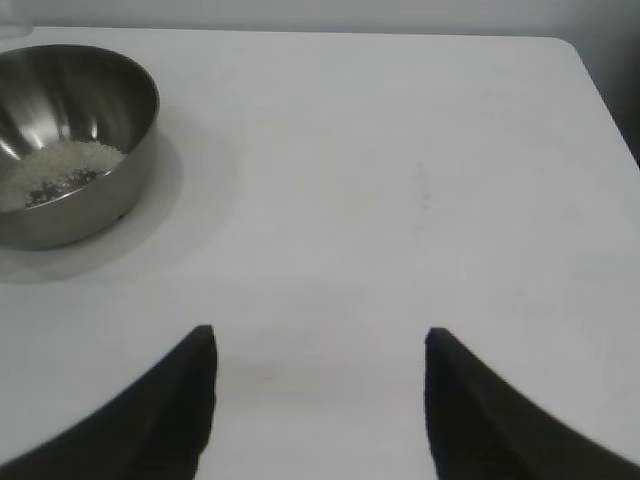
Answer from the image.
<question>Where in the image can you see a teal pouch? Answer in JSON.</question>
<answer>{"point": null}</answer>
